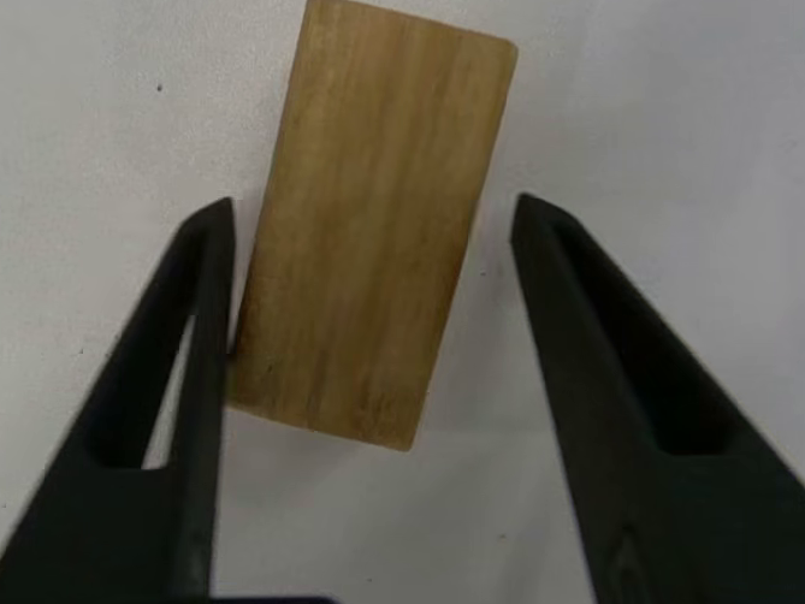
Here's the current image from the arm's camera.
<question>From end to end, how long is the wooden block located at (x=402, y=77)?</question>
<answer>58 millimetres</answer>
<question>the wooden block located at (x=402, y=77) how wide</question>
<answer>28 millimetres</answer>
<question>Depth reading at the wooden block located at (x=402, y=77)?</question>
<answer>102 millimetres</answer>
